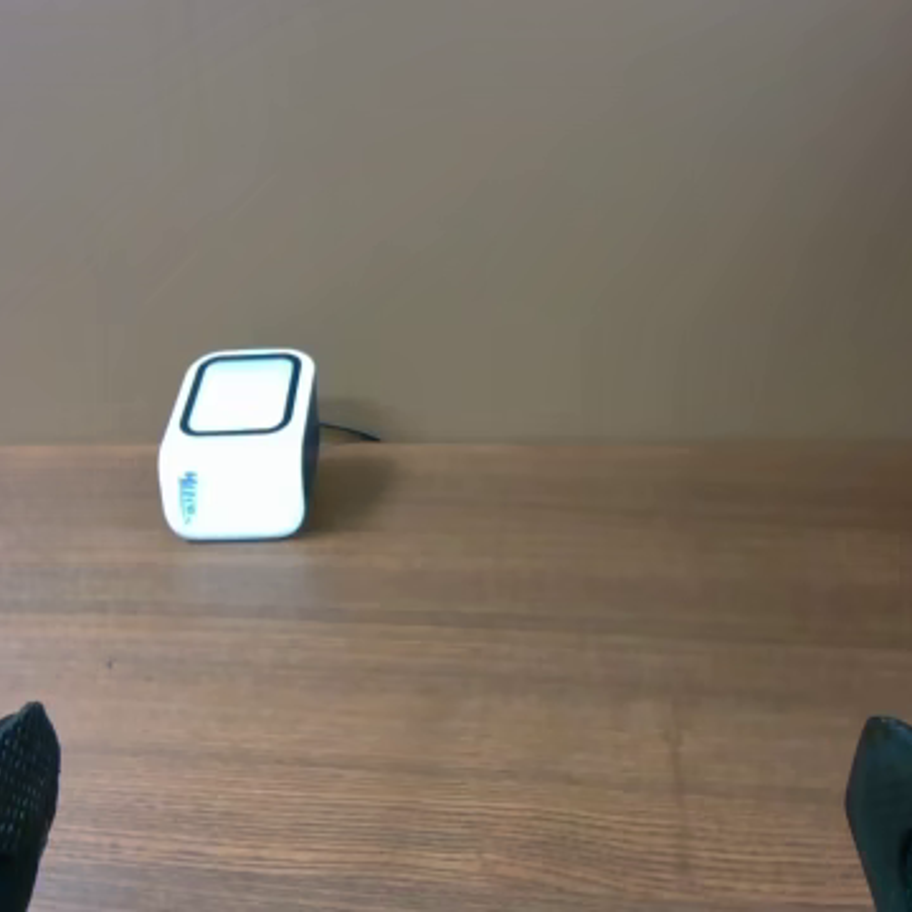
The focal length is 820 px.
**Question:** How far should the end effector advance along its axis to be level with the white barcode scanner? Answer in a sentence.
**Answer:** The along-axis distance from the fingertips to the white barcode scanner works out to 38 centimetres.

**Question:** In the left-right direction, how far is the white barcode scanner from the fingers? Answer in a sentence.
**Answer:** The lateral offset of the white barcode scanner from the gripper fingertips is 13 centimetres to the left.

